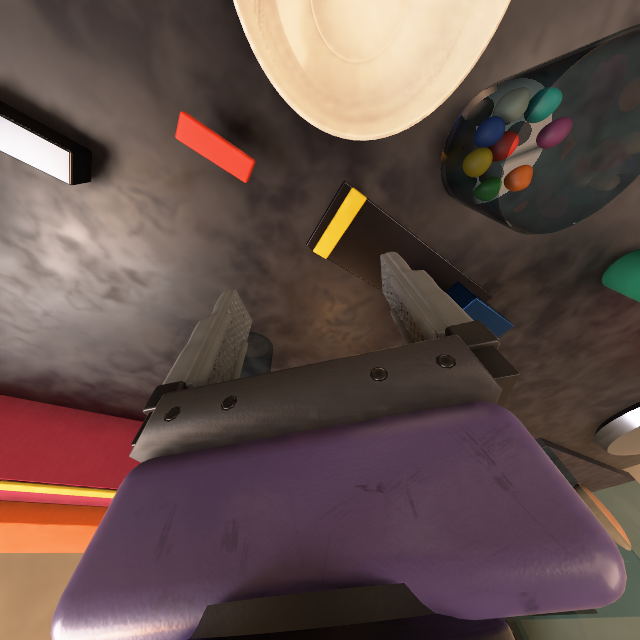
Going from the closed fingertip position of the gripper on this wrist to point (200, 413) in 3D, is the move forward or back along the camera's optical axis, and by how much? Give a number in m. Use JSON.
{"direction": "back", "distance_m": 0.088}

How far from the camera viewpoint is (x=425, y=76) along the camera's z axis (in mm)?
174

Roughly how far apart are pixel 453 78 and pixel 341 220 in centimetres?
13.0

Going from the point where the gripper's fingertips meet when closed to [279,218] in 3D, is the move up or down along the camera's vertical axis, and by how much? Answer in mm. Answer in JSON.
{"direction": "up", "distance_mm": 94}

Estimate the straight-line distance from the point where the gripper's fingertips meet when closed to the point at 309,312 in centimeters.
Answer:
18.4

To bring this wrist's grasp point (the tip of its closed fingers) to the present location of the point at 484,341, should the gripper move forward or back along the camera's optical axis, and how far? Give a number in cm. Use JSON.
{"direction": "back", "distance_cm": 8.1}

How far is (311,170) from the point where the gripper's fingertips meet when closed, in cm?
15.1

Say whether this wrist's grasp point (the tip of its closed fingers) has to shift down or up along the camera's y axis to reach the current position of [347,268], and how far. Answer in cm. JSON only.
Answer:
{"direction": "up", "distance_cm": 4.7}

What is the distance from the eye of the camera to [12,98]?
0.600 feet

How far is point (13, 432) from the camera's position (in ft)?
1.24

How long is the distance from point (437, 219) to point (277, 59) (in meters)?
0.21

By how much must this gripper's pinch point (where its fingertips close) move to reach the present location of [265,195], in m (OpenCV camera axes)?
(-0.052, -0.111, 0.086)

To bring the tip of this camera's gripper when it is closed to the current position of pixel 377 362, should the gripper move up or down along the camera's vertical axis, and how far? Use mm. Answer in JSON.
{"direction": "down", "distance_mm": 32}

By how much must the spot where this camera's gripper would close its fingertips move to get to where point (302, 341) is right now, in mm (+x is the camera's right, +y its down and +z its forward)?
(-23, 56, 220)

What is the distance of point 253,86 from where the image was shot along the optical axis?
188mm

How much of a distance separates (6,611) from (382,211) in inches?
102.95

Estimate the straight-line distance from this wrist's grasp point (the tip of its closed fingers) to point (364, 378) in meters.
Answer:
0.10

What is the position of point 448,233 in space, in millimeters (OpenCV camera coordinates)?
(158, -106, 277)

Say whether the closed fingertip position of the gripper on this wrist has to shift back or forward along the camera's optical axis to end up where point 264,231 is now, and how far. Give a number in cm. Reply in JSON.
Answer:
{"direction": "forward", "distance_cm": 10.8}

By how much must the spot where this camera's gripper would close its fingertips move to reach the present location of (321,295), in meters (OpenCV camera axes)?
(0.008, -0.015, 0.167)
